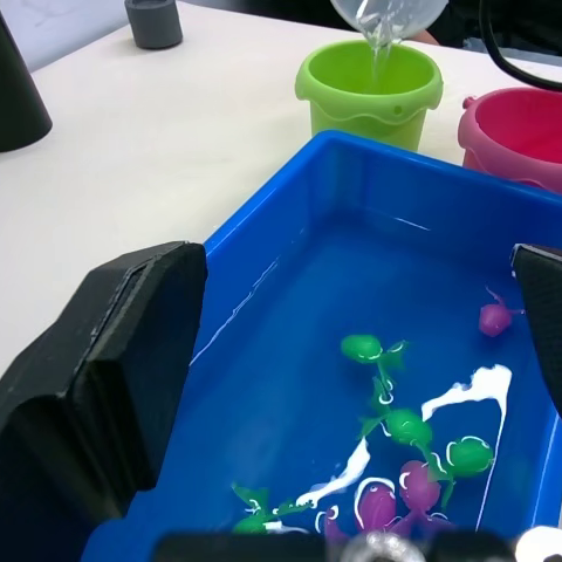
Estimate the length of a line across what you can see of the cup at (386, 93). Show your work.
Actual size ≈ 11.1 cm
Edges: (296, 79), (438, 102)
Size in pixels = sqrt((438 - 296)^2 + (102 - 79)^2) = 144 px
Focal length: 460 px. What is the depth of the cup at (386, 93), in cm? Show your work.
Depth = focal length * actual size / size in pixels = 460 * 11.1 / 144 = 35.5 cm
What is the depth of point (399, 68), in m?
0.40
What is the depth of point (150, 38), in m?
0.61
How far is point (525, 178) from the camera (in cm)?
28.9
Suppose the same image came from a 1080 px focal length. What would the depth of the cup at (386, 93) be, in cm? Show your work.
Depth = focal length * actual size / size in pixels = 1080 * 11.1 / 144 = 83.2 cm
